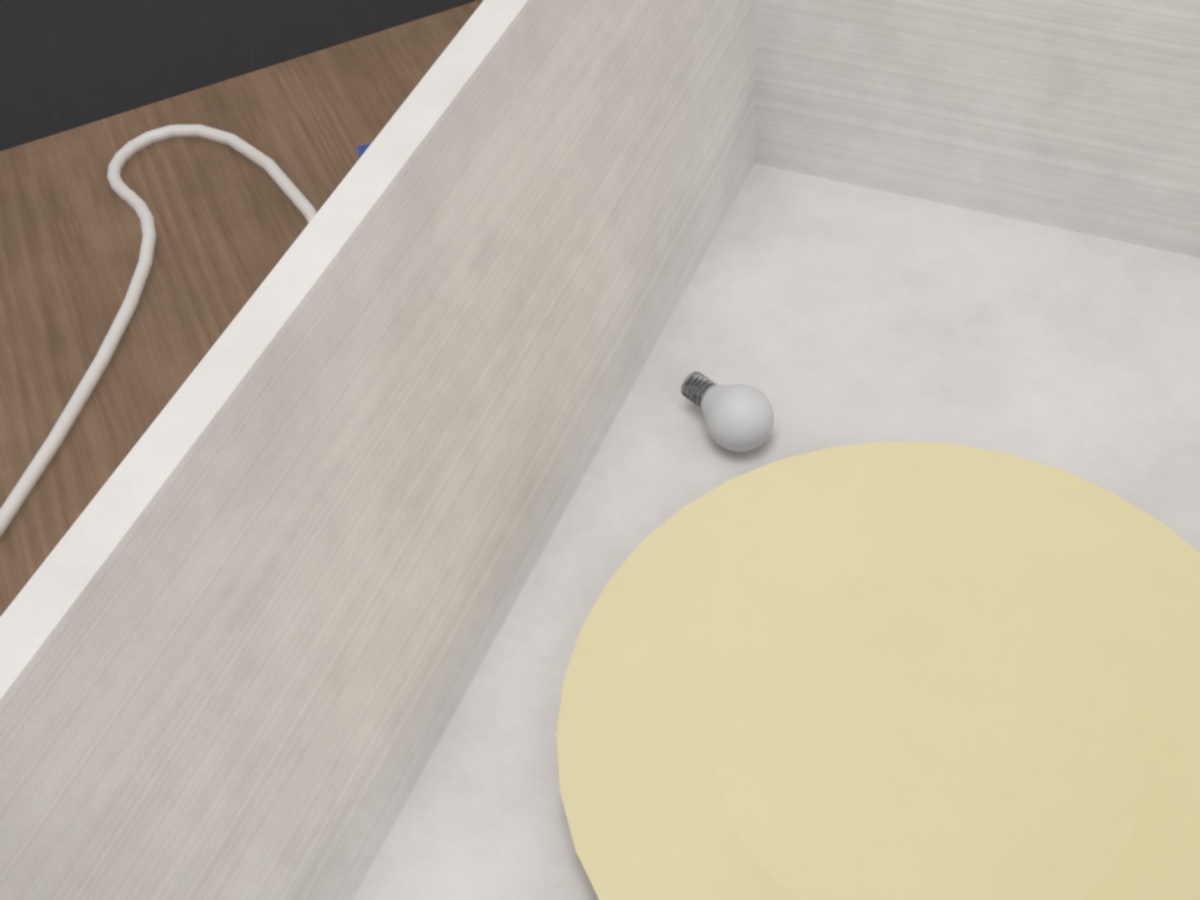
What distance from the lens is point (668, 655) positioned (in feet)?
1.797

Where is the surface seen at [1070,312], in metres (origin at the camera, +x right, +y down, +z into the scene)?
(0.199, -0.058, 0.655)

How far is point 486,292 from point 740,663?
0.546 ft

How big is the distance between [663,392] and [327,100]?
0.272 m

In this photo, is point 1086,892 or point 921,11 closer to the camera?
point 1086,892

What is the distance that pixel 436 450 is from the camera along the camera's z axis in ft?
1.563

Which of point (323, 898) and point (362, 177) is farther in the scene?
point (323, 898)

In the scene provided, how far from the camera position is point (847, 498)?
23.01 inches

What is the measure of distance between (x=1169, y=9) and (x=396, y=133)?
33.3 centimetres

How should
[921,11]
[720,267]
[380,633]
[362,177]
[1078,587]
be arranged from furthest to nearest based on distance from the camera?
1. [720,267]
2. [921,11]
3. [1078,587]
4. [380,633]
5. [362,177]

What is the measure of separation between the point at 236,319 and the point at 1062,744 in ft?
1.024

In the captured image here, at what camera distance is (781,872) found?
499 mm

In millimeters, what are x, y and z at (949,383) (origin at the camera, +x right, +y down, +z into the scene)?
(143, -27, 634)

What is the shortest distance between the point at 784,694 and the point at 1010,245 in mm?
254

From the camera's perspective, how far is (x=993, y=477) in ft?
1.913

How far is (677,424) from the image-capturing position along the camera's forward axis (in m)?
0.631

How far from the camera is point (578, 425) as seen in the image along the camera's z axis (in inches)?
23.39

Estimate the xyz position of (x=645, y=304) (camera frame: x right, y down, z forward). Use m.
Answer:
(0.019, -0.059, 0.632)

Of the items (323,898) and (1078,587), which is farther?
(1078,587)

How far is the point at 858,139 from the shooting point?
0.696 meters

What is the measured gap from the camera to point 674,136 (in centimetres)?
61.1

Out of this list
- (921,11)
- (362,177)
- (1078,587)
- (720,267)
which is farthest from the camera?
(720,267)

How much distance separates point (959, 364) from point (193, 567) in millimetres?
374
